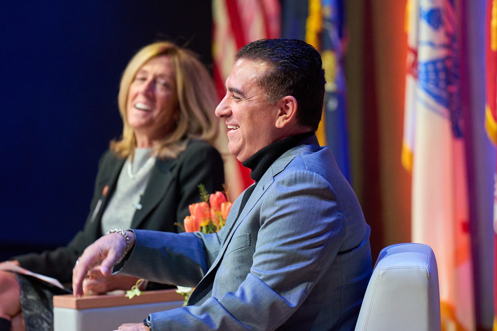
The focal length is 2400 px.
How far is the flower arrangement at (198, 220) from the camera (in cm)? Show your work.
Endpoints: (204, 185), (128, 298)
Actual size ≈ 27.5 cm
Apparent size = √((204 - 128)² + (298 - 185)²) = 136 px
Distance = focal length · actual size / apparent size = 2400 · 27.5 / 136 = 485.3 cm
